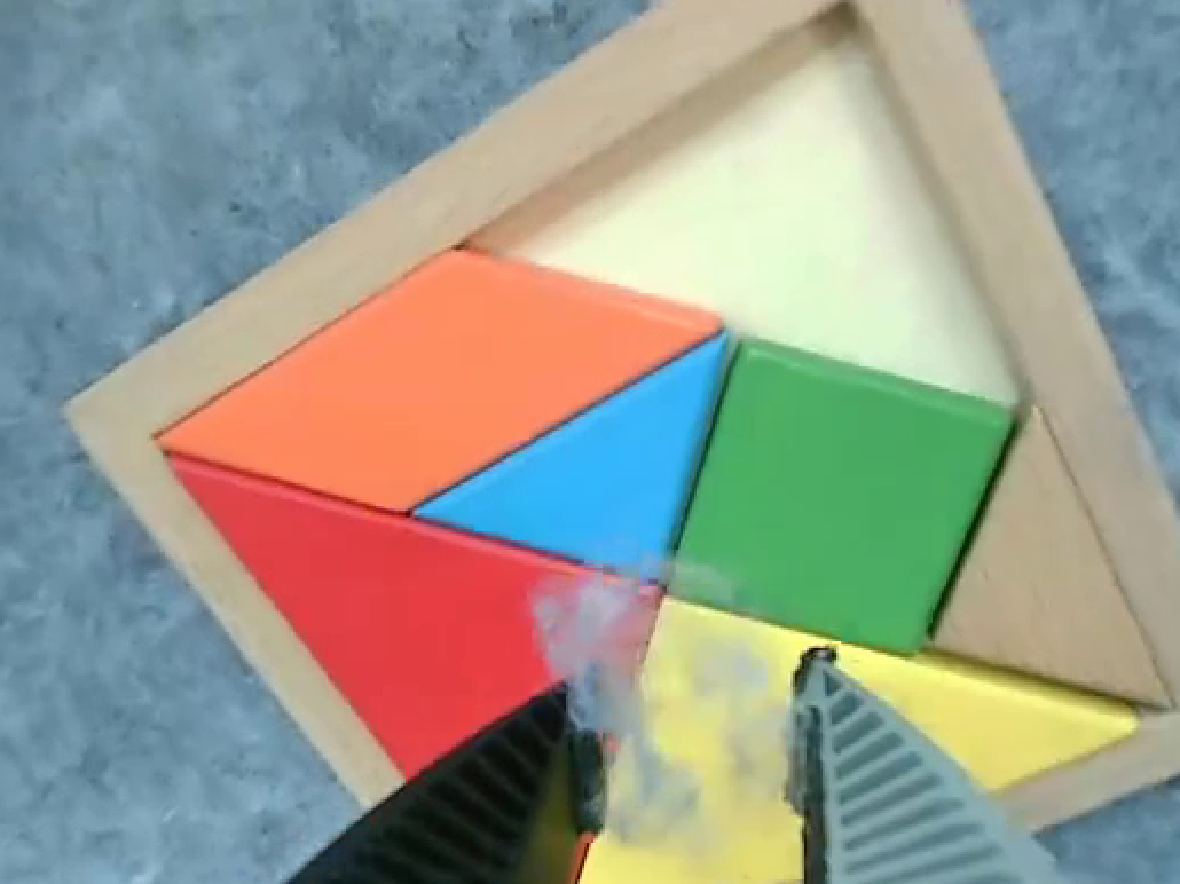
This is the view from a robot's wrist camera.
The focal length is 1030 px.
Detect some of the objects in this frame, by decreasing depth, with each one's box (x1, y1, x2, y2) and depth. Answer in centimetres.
1. red triangle block: [170, 456, 658, 776], 14.2 cm
2. brown wooden triangle block: [930, 410, 1171, 705], 13.5 cm
3. blue triangle block: [415, 334, 729, 577], 13.2 cm
4. green square block: [671, 341, 1013, 653], 13.1 cm
5. orange parallelogram block: [160, 250, 719, 511], 12.8 cm

